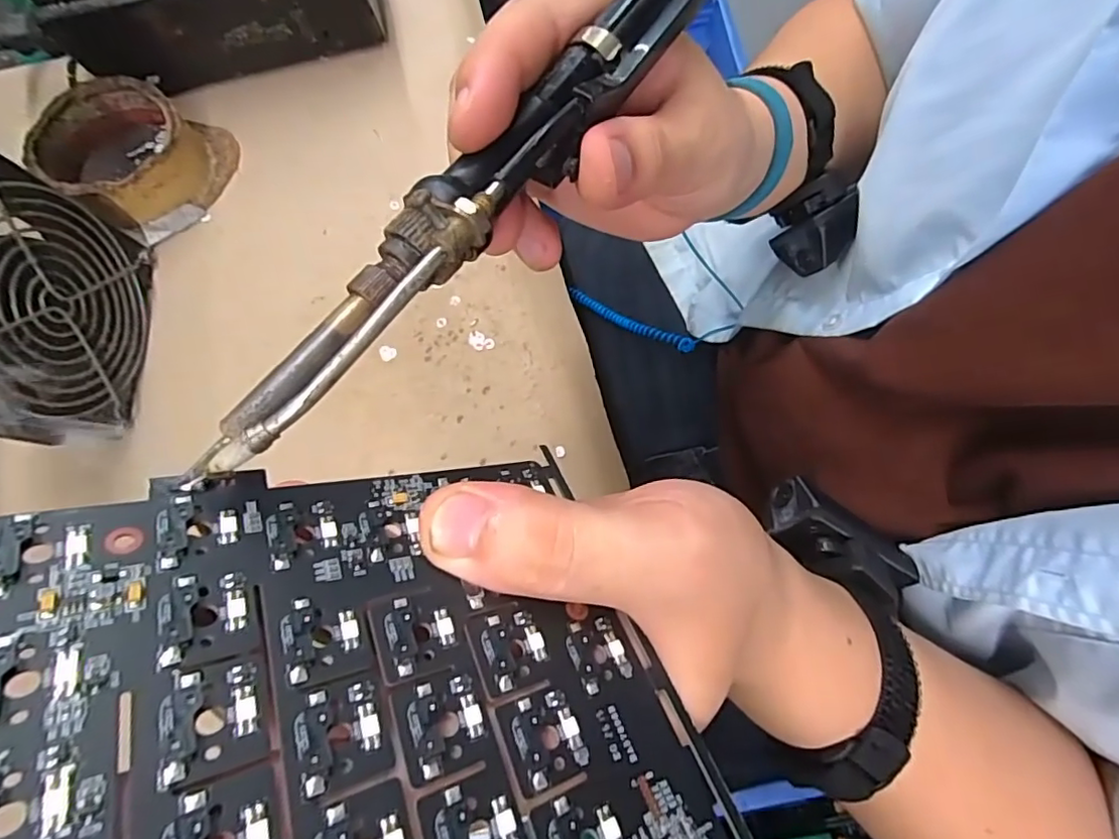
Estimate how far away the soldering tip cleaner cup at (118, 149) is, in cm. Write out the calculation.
Edges: (50, 102), (213, 206)
Actual span ≈ 11.8 cm
Span in pixels = √((213 - 50)² + (206 - 102)²) = 193 px
Focal length ≈ 590 px
Depth = focal length · actual span / span in pixels = 590 · 11.8 / 193 = 36.1 cm
